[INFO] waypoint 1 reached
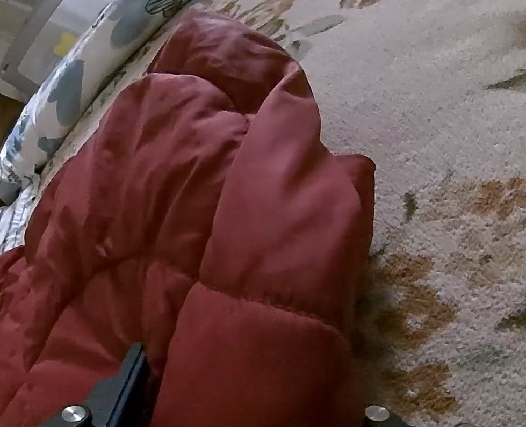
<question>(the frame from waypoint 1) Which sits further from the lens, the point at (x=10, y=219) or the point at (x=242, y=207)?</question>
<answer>The point at (x=10, y=219).</answer>
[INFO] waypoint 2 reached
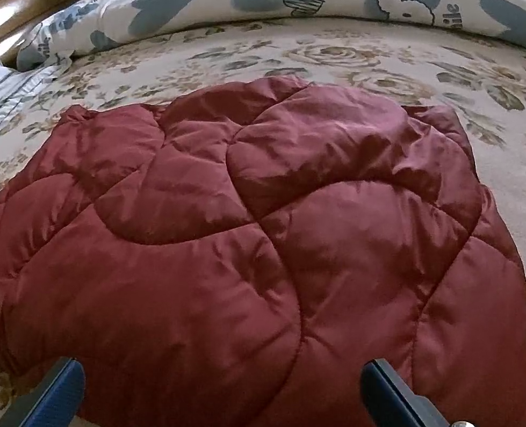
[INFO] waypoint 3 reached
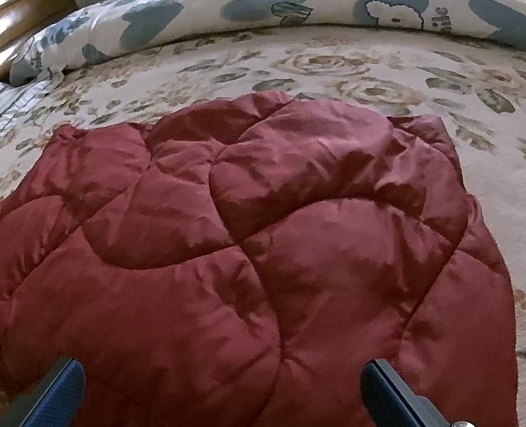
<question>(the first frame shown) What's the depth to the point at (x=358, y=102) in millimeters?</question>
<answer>214 mm.</answer>
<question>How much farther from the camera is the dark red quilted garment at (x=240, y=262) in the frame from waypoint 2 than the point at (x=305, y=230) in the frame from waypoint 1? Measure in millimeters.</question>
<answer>75 mm.</answer>
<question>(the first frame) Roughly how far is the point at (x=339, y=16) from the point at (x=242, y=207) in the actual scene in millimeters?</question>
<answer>275 mm.</answer>
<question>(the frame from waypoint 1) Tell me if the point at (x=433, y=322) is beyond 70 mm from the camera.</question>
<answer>Yes.</answer>
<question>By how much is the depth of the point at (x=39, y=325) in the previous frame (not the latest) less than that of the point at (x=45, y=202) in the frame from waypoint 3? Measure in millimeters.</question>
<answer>102 mm.</answer>
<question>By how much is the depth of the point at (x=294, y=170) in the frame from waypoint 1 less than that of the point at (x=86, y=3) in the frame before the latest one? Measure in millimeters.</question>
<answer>859 mm.</answer>
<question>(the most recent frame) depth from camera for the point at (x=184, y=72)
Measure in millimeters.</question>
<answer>681 mm.</answer>
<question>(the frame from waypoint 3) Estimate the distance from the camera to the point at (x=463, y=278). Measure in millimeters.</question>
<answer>169 mm.</answer>
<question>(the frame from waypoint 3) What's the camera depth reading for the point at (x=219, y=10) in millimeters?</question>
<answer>788 mm.</answer>
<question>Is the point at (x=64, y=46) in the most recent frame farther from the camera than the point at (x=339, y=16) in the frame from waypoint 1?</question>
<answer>Yes.</answer>
